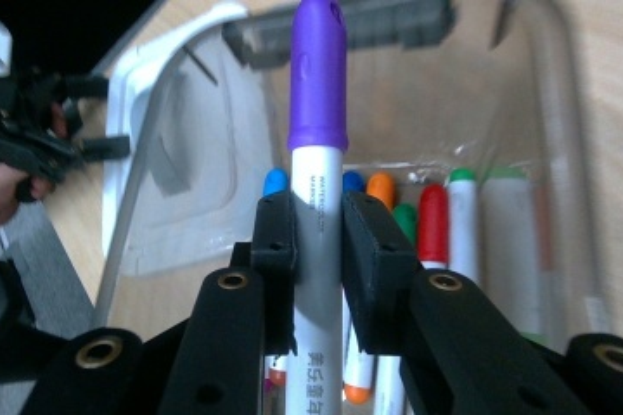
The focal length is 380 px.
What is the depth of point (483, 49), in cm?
14.9
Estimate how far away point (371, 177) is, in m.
0.26
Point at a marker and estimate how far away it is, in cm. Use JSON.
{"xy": [462, 182], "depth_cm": 21.7}
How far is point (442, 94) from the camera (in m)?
0.18
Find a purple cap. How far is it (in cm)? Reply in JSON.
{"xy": [319, 33], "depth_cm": 10.6}
